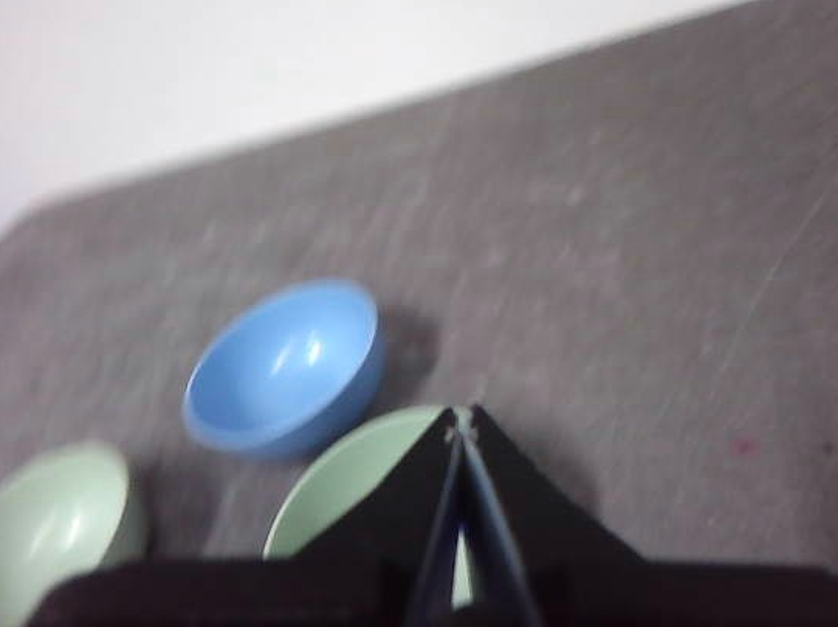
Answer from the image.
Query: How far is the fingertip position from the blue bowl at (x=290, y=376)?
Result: 39.9 cm
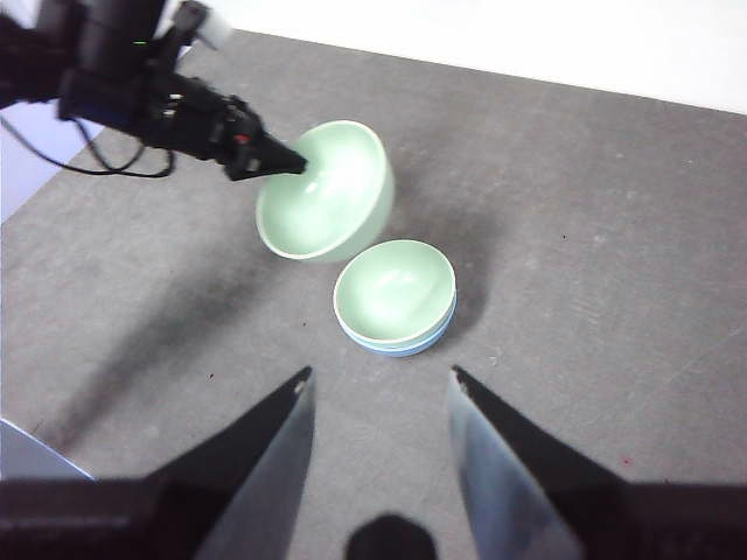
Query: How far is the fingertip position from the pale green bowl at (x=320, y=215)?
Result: 44.9 cm
